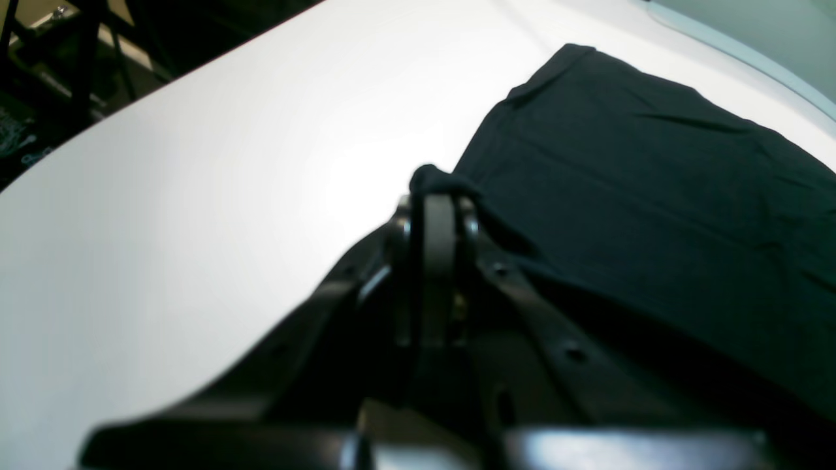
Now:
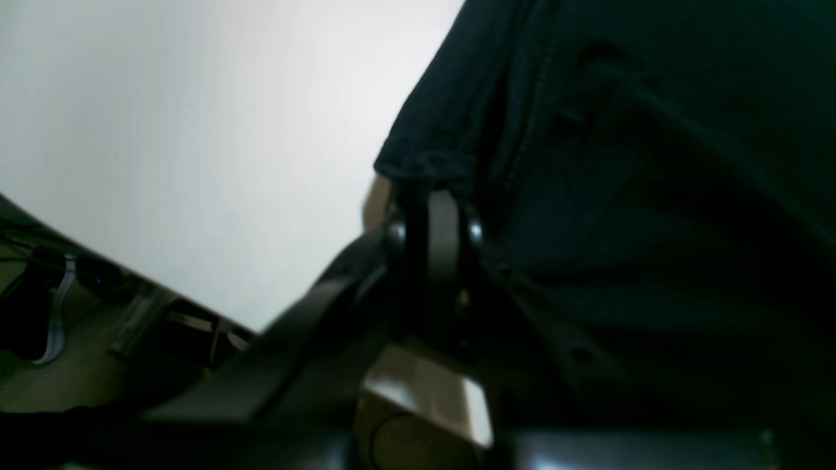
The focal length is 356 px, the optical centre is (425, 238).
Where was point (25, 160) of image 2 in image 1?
out of view
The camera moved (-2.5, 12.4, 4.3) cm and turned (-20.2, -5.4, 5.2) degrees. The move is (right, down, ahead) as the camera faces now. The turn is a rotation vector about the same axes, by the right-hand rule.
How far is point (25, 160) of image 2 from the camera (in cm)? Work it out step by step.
Same point in image 1: out of view, so can't triangulate
Estimated depth ≈ 13.9 cm
